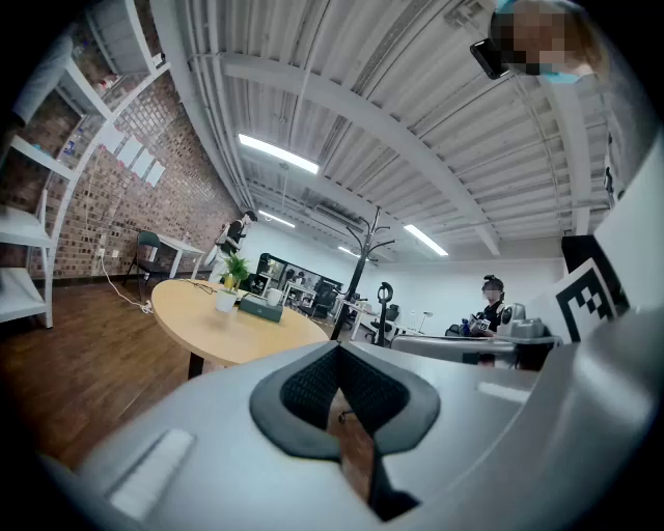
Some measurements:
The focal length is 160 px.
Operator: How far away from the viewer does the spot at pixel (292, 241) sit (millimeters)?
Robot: Seen from the camera, the spot at pixel (292, 241) lies at a depth of 5121 mm.
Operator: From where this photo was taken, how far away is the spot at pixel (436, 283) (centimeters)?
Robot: The estimated depth of the spot at pixel (436, 283) from the camera is 364.1 cm.
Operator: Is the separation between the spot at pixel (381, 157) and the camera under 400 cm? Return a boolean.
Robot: True
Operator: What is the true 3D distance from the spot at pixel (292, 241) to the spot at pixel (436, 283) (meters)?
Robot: Measured in 3D, the distance from the spot at pixel (292, 241) to the spot at pixel (436, 283) is 4.495 m.
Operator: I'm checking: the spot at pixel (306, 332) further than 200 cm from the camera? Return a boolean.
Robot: False
